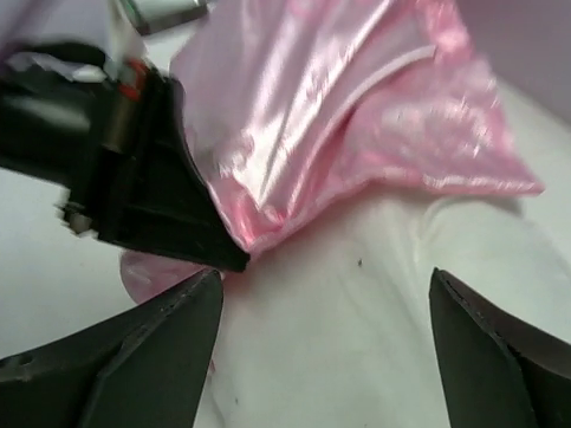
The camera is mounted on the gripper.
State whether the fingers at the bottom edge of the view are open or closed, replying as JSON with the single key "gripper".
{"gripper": "open"}
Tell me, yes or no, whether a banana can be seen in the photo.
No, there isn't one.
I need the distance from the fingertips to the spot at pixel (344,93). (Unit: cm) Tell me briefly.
Estimated at 21.8 centimetres.
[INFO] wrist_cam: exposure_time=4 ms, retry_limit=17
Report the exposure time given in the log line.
4 ms
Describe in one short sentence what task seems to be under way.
Shiny pink fabric is being handled over a white surface, perhaps to fold or move it.
